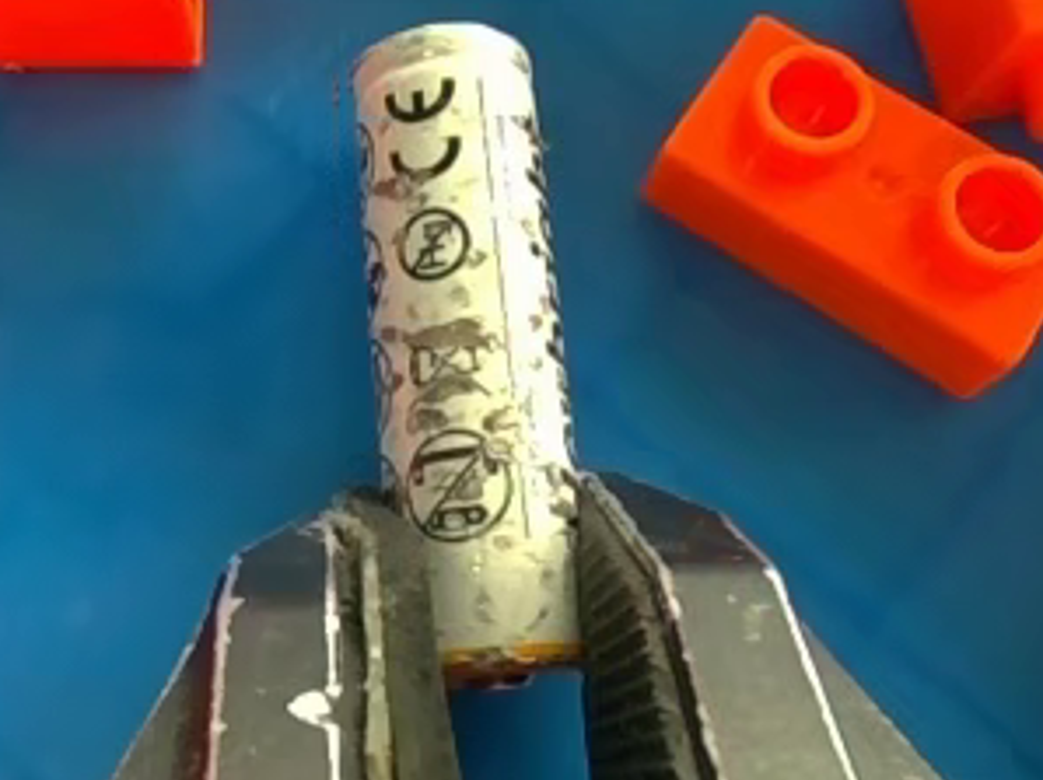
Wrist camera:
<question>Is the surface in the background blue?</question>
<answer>Yes, it's blue.</answer>
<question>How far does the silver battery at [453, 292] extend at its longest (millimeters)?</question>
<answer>46 millimetres.</answer>
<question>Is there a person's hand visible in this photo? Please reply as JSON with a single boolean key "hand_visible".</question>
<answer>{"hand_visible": false}</answer>
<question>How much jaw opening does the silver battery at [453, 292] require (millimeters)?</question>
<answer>13 millimetres.</answer>
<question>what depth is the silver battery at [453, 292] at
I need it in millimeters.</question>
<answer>95 millimetres.</answer>
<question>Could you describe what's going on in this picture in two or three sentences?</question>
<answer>A dark, scuffed gripper holds a worn, whitish cylindrical battery between its two ridged jaws. Bright orange-red plastic blocks lie around it on a blue surface, one at the upper left and others on the right.</answer>
